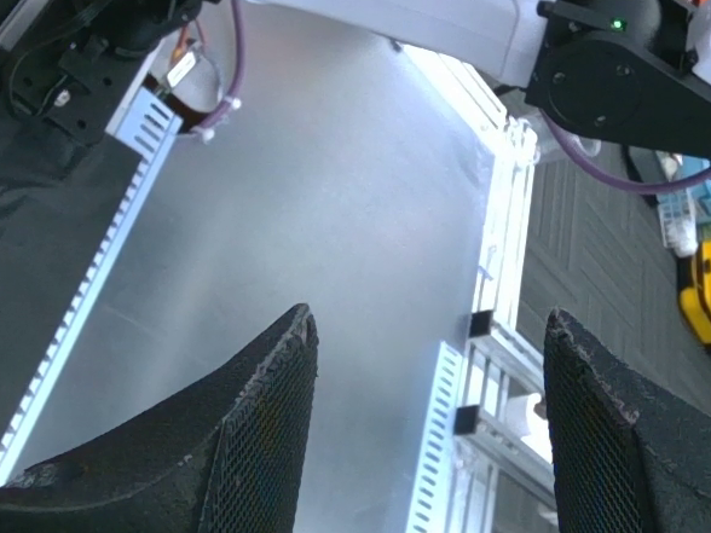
point (635, 429) camera depth: 87 mm
point (236, 411) observed depth: 95 mm
point (549, 357) distance from viewpoint: 136 mm
